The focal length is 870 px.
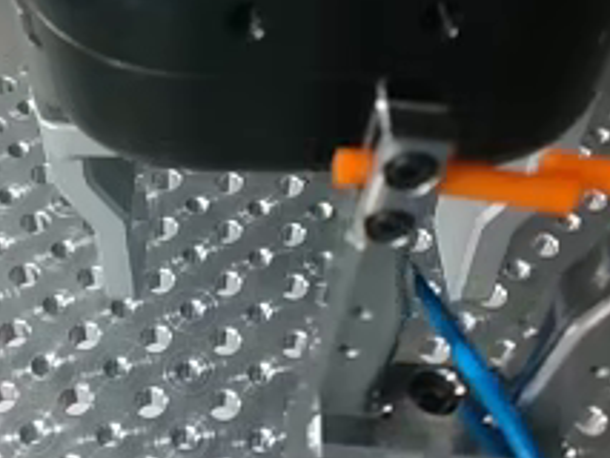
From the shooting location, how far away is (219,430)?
0.755 feet

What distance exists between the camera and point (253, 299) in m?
0.256

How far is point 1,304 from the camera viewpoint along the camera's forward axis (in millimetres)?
245

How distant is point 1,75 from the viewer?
0.301 meters

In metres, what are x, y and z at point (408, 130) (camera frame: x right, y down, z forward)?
(0.008, -0.007, 0.066)

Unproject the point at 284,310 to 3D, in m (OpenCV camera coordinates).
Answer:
(-0.006, 0.024, 0.255)

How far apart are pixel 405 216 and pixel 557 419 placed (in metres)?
0.042

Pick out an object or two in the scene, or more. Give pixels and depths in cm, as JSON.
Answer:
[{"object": "post", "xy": [362, 336], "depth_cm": 8.8}]

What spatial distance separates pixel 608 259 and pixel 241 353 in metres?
0.169

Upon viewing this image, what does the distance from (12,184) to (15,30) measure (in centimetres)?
7.5

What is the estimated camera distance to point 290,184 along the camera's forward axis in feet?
0.939

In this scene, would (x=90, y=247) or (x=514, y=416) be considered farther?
(x=90, y=247)

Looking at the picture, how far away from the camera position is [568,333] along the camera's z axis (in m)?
0.089

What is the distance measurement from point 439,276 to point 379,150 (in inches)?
8.11

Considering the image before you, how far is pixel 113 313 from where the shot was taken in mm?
248

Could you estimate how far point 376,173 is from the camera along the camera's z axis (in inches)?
2.67

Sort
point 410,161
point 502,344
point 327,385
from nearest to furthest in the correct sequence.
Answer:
point 410,161, point 327,385, point 502,344

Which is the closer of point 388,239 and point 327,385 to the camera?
point 388,239
